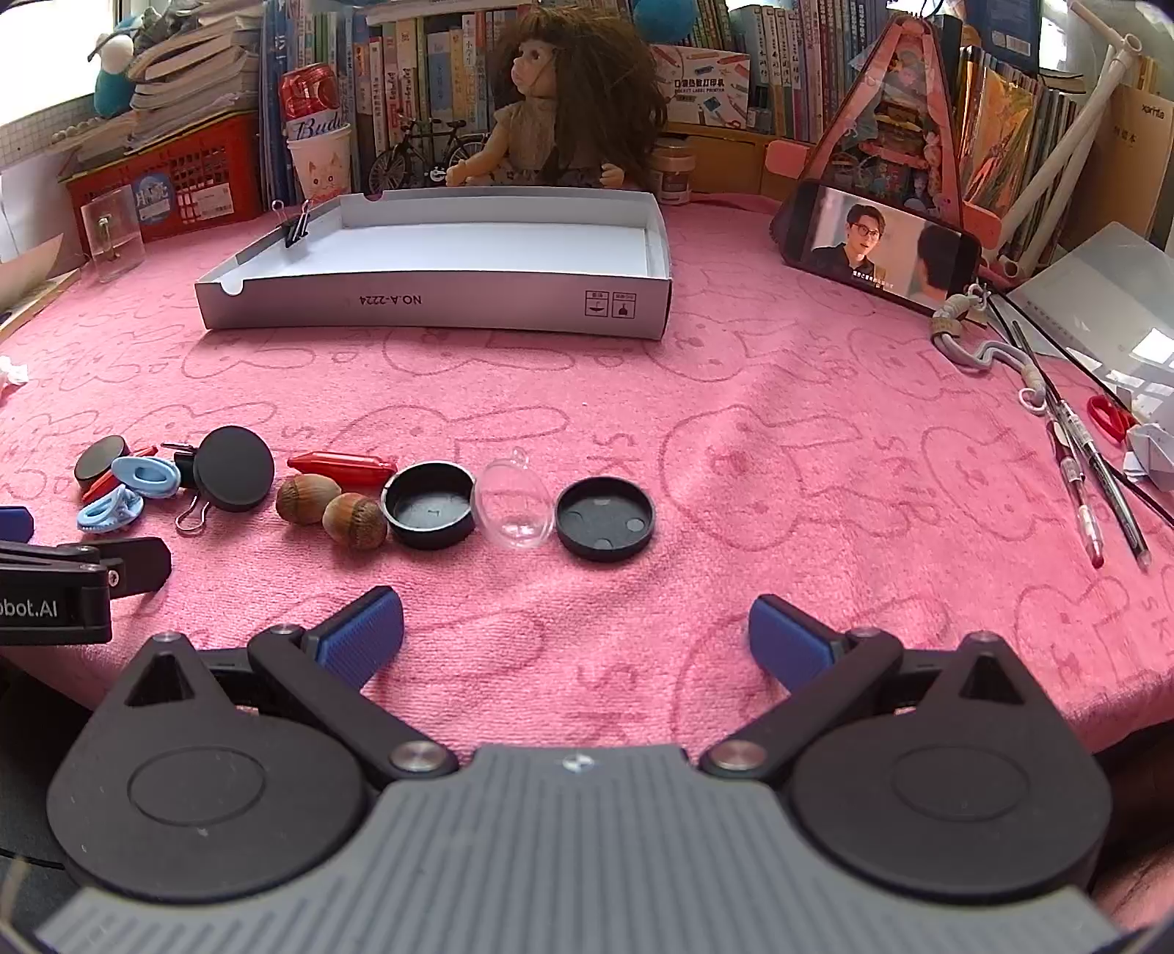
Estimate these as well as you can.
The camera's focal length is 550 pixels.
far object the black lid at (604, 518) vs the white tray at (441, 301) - The white tray.
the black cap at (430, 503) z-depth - 18.7 centimeters.
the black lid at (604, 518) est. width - 3.4 centimeters.
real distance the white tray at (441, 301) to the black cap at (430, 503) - 14.0 centimeters.
